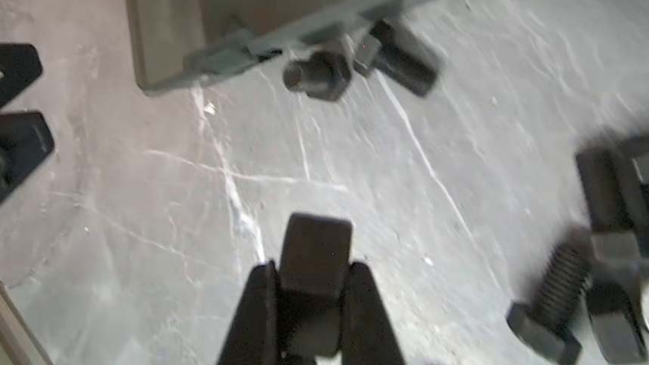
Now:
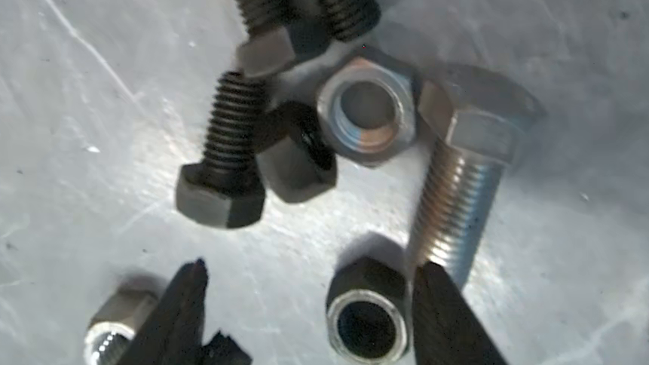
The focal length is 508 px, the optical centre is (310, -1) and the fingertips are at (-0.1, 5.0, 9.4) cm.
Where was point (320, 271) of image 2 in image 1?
out of view
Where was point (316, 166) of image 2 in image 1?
[635, 342]
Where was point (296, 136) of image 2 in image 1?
[626, 313]
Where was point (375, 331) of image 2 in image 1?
out of view
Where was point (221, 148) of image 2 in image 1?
[554, 299]
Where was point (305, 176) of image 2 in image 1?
[631, 347]
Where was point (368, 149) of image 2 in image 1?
out of view
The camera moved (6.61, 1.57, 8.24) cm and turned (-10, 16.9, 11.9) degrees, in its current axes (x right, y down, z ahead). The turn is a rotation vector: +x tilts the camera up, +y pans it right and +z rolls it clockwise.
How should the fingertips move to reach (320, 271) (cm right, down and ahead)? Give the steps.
Match in image 1: out of view, so can't triangulate
Depth ≈ 14.2 cm
Right of the camera ≈ 0.3 cm
Down from the camera ≈ 7.1 cm
From the fingertips = (right, down, depth) − fingertips = (0.3, 7.1, 14.2) − (-0.1, 5.0, 9.4) = (0.4, 2.1, 4.8) cm
Between the fingers? no
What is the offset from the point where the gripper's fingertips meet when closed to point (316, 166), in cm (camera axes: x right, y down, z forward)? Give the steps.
Match in image 1: (635, 342)
Lens distortion: small
With the camera's turn undone = (635, 342) rotated by (10, -16.9, -11.9) degrees = (478, 148)
Disparity in x = 478 − 316 = 162 px
Pixels from centre = 478 − 310 = 168 px
Depth = (focal length × move right − pixels from centre × move ahead) / disparity = (508 × 6.61 − 168 × 8.24) / 162 = (3357.88 − 1384.32) / 162 = 1973.56 / 162 = 12.2 cm
Right of the camera ≈ 0.1 cm
Down from the camera ≈ 3.8 cm
From the fingertips = (right, down, depth) − fingertips = (0.1, 3.8, 12.2) − (-0.1, 5.0, 9.4) = (0.2, -1.2, 2.8) cm
Between the fingers? no
